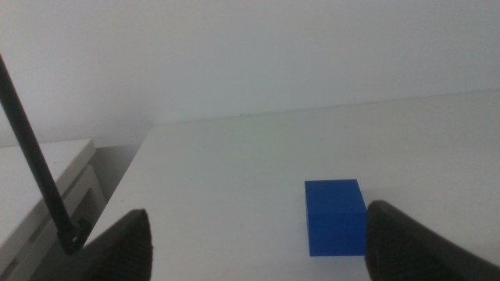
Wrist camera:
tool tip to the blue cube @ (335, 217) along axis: 0.158 metres.
